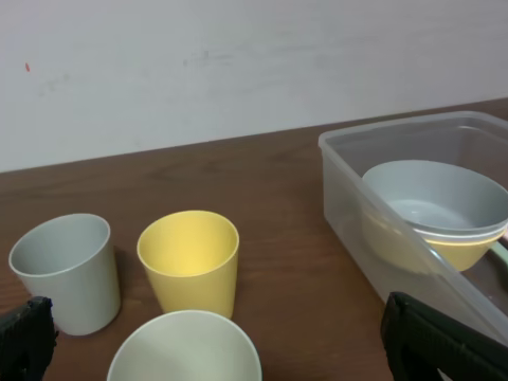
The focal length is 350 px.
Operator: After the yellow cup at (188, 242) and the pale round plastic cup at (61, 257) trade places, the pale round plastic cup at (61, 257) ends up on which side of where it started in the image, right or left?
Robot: Right
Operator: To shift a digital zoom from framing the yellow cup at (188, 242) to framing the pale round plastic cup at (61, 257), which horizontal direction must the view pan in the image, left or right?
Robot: Left
